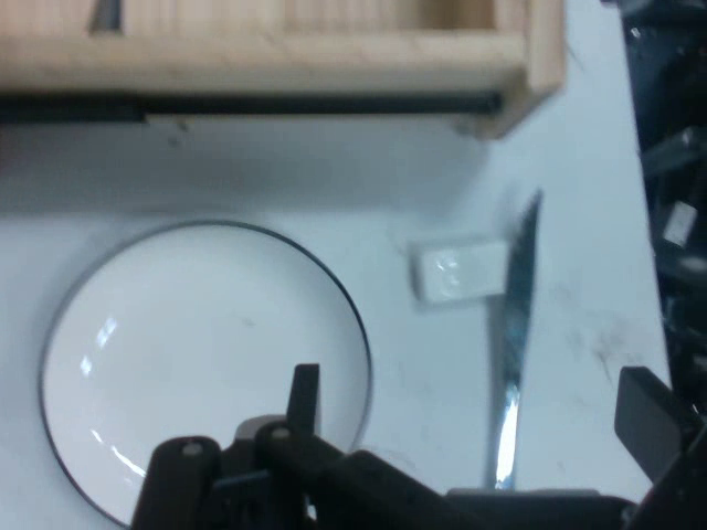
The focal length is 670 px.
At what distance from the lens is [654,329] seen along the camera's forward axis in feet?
1.298

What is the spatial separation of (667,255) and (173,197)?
512mm

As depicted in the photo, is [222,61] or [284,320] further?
[284,320]

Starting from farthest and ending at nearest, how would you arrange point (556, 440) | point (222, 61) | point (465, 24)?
point (556, 440)
point (465, 24)
point (222, 61)

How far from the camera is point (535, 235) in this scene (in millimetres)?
394

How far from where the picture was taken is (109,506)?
36.7 cm

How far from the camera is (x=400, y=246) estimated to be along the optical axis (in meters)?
0.395

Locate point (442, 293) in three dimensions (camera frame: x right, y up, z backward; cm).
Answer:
(5.0, -1.6, -37.7)

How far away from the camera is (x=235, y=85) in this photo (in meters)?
0.315

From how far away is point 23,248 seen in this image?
39.0cm

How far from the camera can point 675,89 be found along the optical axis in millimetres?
812

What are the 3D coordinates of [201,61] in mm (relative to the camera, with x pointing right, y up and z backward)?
(-65, 87, -287)

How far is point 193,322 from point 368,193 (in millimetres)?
127

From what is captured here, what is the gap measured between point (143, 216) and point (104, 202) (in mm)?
24

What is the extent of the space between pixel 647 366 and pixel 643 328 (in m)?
0.022

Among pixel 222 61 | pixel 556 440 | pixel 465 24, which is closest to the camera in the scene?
pixel 222 61

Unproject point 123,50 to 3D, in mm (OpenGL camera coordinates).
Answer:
(-98, 91, -286)

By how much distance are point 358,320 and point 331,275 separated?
0.029 metres

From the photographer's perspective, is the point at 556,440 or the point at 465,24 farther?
the point at 556,440

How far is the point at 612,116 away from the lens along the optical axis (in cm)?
40.4

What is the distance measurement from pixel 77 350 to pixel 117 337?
2.2 cm

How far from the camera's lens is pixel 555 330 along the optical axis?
394 millimetres

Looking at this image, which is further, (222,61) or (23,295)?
(23,295)
